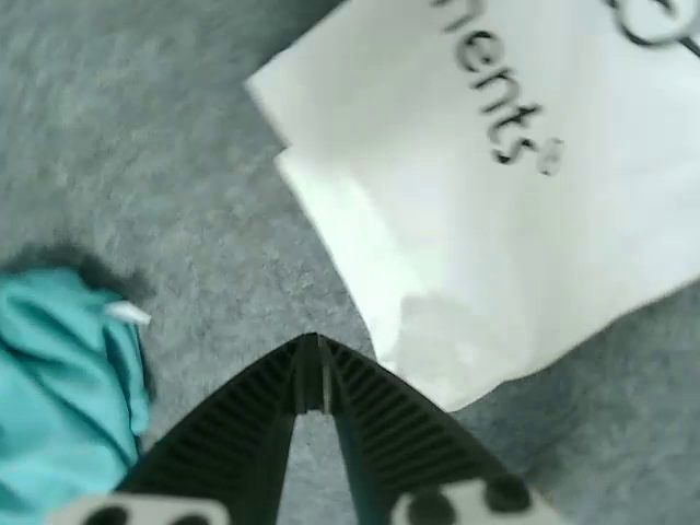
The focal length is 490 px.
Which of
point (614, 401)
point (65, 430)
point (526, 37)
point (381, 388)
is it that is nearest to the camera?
point (381, 388)

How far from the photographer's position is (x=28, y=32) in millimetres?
169

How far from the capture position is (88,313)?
186 mm

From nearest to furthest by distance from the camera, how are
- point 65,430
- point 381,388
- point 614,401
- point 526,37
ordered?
point 381,388, point 526,37, point 65,430, point 614,401

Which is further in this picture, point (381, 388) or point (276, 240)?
point (276, 240)

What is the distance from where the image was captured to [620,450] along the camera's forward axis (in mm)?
230

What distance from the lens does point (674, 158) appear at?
173 millimetres

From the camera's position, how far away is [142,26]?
0.553ft

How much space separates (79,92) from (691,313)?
25.5 cm

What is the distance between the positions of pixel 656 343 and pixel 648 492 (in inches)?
3.14

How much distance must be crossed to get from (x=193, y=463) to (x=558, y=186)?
0.151 m

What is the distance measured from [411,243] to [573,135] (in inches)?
2.66

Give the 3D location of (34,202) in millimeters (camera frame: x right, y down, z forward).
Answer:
(-120, -23, 189)

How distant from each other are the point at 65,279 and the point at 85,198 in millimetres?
31

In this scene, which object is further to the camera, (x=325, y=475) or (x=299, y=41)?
(x=325, y=475)

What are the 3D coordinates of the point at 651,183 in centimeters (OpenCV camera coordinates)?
(10.8, -2.9, 17.6)

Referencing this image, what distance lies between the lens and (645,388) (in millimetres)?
220

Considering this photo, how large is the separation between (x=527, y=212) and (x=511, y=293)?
31 millimetres

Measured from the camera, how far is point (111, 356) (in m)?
0.202

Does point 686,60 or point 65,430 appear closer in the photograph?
point 686,60

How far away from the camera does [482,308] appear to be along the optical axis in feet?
0.633

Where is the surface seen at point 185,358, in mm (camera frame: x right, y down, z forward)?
(-70, 41, 214)

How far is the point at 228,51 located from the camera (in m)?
0.171
